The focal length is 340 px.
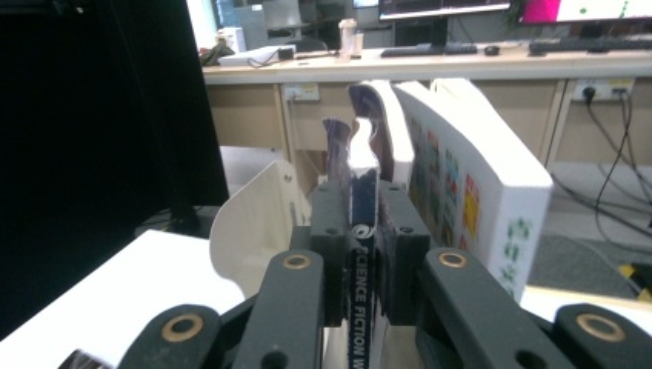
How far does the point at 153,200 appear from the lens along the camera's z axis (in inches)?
64.29

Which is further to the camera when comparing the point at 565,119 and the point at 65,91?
the point at 565,119

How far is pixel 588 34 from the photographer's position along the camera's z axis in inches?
57.36

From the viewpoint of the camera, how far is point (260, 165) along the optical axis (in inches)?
95.64

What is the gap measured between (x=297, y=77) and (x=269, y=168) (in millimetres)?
1270

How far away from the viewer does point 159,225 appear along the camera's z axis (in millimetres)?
1649

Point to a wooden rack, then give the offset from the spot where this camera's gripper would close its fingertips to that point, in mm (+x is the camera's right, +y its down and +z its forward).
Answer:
(254,216), offset (-84, 26, 243)

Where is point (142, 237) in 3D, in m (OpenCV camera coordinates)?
(-0.315, 0.090, 0.572)

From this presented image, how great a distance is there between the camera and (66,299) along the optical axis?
45.6 centimetres

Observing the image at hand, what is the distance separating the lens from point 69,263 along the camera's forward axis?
1271 millimetres

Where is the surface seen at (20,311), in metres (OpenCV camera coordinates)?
(-1.031, 0.427, 1.124)

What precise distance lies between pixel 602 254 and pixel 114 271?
5.513ft

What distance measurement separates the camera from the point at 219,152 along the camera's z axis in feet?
4.865

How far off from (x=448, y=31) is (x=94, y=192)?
72.62 inches

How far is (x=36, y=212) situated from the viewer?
1.136 meters

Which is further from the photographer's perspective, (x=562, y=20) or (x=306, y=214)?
(x=562, y=20)

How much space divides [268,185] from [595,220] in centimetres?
176.3

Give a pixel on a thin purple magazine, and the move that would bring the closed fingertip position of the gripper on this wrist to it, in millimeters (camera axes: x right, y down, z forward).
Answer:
(362,300), offset (1, 24, -25)

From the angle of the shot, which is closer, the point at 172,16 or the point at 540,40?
the point at 172,16
